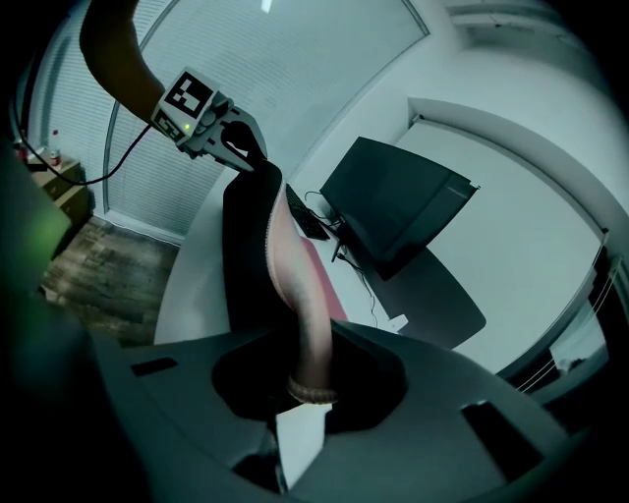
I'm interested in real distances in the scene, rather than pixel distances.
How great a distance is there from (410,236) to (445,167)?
0.232 meters

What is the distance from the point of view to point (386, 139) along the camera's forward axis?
838 millimetres

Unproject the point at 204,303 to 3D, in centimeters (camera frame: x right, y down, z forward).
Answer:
(-14.7, 7.2, 16.4)

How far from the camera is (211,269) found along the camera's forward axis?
0.204 m

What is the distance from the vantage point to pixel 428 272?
0.407 meters

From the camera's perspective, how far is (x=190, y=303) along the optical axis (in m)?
0.151

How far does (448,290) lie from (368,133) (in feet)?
3.176

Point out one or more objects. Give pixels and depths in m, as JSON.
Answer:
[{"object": "dark monitor", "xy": [393, 206], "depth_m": 0.441}]

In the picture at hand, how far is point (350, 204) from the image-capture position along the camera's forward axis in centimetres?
59.9

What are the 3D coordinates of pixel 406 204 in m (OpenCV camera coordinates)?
(0.276, -0.135, 0.405)

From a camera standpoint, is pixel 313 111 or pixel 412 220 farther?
pixel 313 111

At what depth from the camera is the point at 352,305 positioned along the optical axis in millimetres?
399

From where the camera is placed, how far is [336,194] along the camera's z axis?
26.92 inches

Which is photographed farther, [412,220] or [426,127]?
[426,127]

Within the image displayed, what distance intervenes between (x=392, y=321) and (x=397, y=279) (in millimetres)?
148

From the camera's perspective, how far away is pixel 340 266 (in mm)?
529

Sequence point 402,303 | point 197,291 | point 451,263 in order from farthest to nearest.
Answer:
point 451,263
point 402,303
point 197,291

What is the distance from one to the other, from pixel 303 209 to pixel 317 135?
1.605ft
